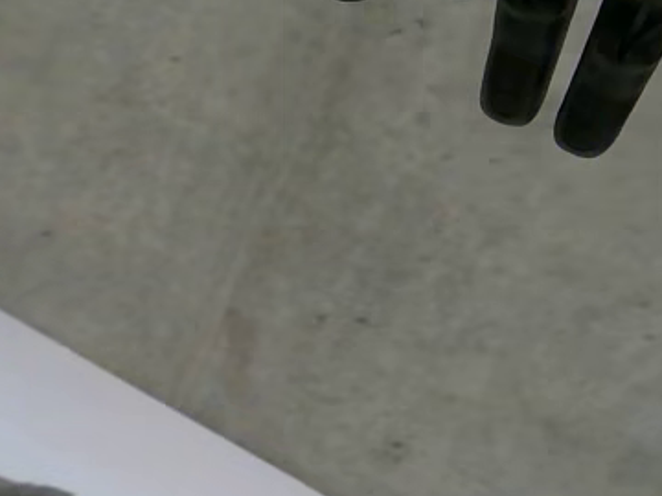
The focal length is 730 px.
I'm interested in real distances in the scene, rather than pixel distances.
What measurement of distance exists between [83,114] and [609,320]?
21.19 inches

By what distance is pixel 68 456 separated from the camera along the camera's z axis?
54.9 cm

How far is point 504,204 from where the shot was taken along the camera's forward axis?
629 mm

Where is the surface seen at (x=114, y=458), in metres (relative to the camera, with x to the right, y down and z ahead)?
(-0.178, 0.173, 0.577)

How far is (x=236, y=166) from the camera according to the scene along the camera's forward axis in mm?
697

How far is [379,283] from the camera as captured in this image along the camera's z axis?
65.9 cm

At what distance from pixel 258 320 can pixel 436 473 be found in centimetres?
21.8

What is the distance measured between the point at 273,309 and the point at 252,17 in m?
0.27

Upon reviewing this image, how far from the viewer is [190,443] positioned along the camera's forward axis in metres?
0.66

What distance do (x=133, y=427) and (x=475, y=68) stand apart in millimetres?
436

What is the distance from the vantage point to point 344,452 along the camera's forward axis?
66.9 cm

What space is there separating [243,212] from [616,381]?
36.4 cm

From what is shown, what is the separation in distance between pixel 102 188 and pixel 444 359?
381mm

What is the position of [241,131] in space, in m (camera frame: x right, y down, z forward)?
(-0.085, -0.109, 0.694)

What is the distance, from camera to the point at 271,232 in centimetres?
68.7

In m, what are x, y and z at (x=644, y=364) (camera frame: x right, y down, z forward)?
(0.257, 0.096, 0.599)

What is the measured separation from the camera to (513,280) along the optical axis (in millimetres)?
627

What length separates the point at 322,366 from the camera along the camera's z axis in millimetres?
675
